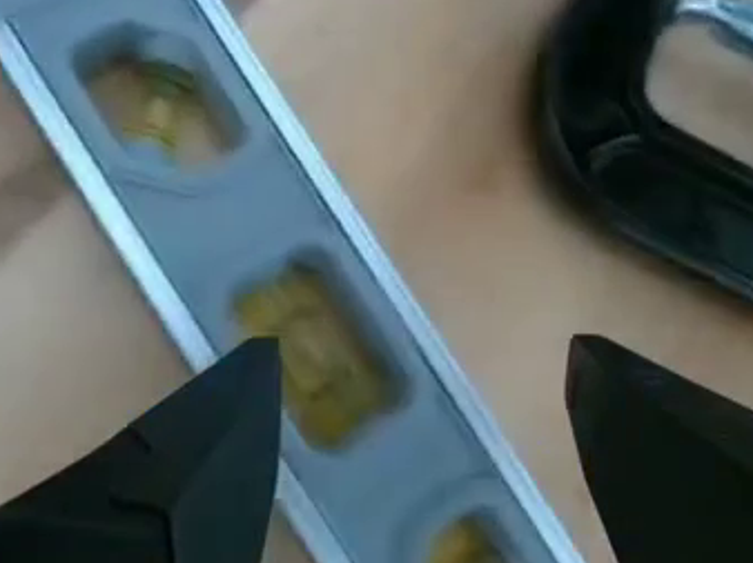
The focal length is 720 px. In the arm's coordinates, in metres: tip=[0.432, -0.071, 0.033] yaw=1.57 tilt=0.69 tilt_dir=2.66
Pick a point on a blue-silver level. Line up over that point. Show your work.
Blue-silver level: pixel (203, 221)
Where the gripper would land: (372, 384)
Gap right in the picture: about -0.032 m
Gap up in the picture: about 0.028 m
Picture right, in the arm's axes = (cos(yaw), sin(yaw)) = (cos(1.57), sin(1.57)) = (0.001, 1.000)
Picture up, in the arm's axes = (-sin(yaw), cos(yaw)) = (-1.000, 0.001)
Move = gap right * picture right + gap up * picture up = -0.032 * (0.001, 1.000) + 0.028 * (-1.000, 0.001) = (-0.028, -0.032) m
Goal = tip + move = (0.432, -0.071) + (-0.028, -0.032) = (0.404, -0.103) m
Length of the move = sqrt((-0.028)^2 + (-0.032)^2) = 0.043 m
Lined up before the move (within 0.02 m)? 0.043 >= 0.02, so no
